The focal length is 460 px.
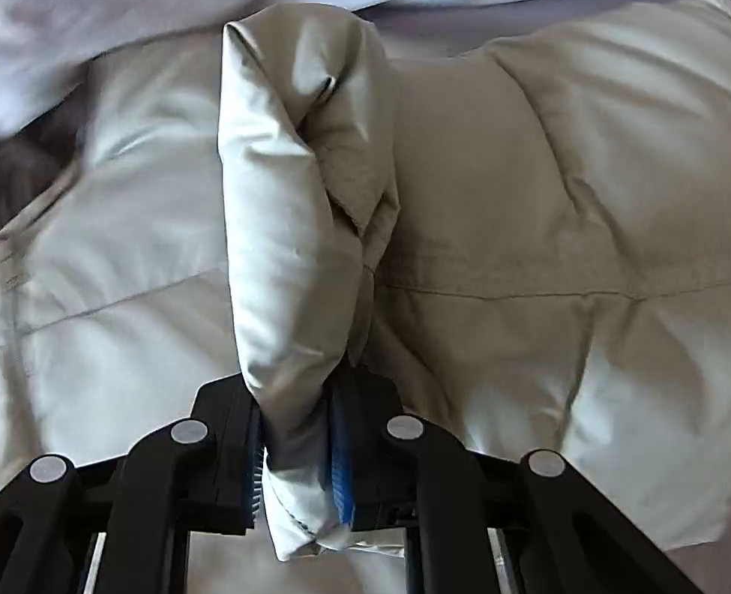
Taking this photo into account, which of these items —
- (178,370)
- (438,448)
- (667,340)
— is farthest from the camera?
(178,370)

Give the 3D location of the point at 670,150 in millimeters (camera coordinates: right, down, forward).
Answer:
(139, -57, 166)

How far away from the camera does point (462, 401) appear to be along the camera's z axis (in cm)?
16.0

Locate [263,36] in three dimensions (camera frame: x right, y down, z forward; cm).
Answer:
(-2.0, -5.5, 8.5)

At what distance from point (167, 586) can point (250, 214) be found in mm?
67

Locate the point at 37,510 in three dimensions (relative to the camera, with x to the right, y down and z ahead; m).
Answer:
(-0.047, 0.035, 0.052)

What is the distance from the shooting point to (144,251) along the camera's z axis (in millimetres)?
208

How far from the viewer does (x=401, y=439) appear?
0.257 feet

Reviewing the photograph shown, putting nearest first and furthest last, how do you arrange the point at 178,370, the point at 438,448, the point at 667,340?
the point at 438,448
the point at 667,340
the point at 178,370

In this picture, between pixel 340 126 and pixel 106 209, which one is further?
pixel 106 209

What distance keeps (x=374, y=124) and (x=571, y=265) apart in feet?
0.35

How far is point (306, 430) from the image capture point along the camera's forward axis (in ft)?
0.32

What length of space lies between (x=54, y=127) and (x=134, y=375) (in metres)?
0.15

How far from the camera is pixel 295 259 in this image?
0.284 ft

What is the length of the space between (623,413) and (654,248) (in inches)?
2.61

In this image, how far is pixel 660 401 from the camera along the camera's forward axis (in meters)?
0.15

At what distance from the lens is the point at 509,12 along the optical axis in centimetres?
21.7

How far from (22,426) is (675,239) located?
0.33 metres

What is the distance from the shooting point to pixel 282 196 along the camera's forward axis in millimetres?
85

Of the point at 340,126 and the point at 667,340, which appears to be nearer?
the point at 340,126

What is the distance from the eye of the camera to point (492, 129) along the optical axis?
6.87 inches

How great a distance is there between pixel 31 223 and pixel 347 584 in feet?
0.80

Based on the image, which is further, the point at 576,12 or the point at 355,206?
the point at 576,12
